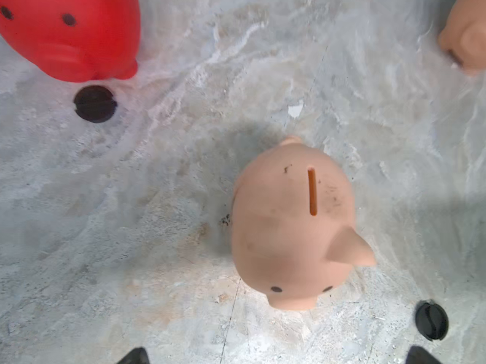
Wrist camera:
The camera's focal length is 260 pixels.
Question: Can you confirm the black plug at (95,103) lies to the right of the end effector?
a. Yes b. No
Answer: b.

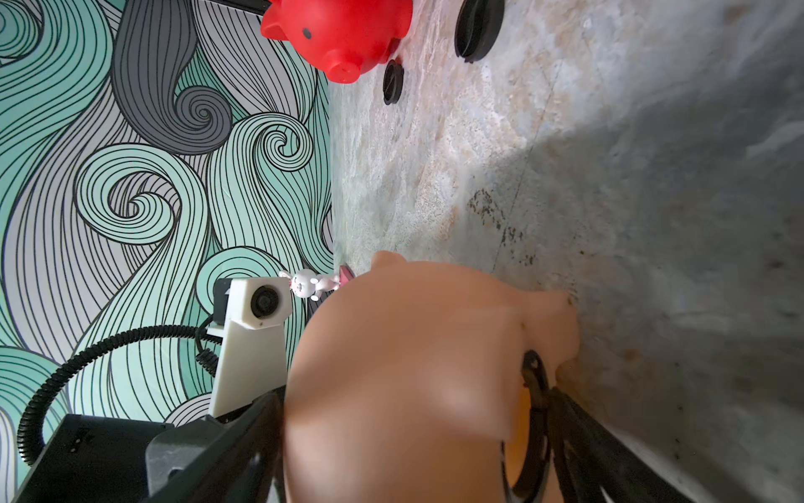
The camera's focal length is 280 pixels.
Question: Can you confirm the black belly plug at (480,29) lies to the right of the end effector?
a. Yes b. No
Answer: a.

